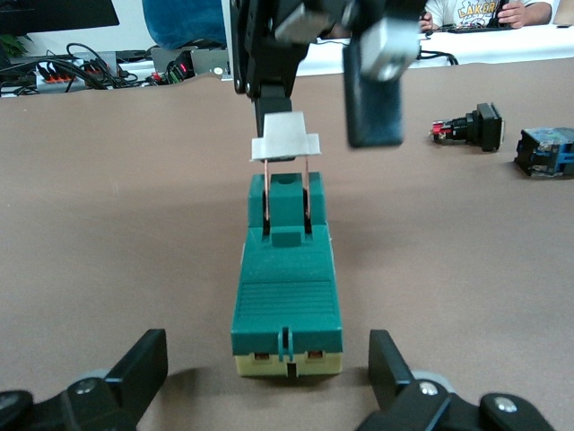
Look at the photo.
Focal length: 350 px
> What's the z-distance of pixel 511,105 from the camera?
458 mm
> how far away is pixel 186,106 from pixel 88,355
449 mm
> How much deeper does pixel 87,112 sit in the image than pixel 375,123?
402 mm
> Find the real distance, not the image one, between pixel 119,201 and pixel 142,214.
35 mm
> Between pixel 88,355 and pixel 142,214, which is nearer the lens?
pixel 88,355
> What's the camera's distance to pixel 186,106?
538 mm
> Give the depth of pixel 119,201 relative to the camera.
291 mm
